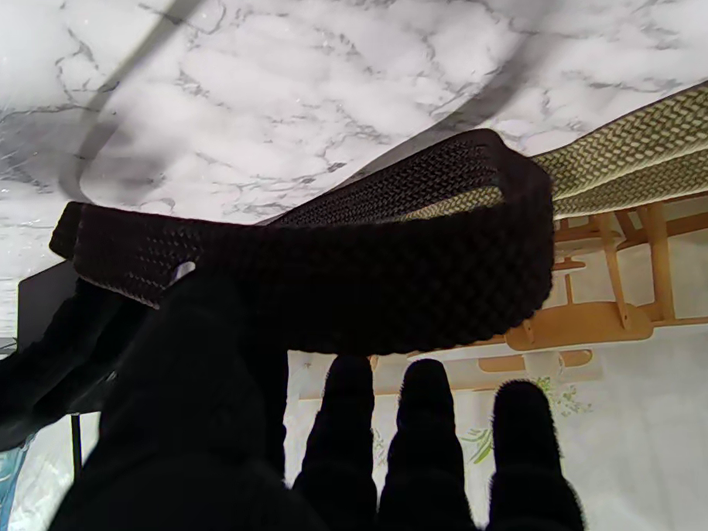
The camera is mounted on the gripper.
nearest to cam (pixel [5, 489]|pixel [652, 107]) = Pixel [652, 107].
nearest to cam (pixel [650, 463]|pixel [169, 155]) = Pixel [169, 155].
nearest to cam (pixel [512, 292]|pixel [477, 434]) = Pixel [512, 292].
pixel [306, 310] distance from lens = 11.8 cm.
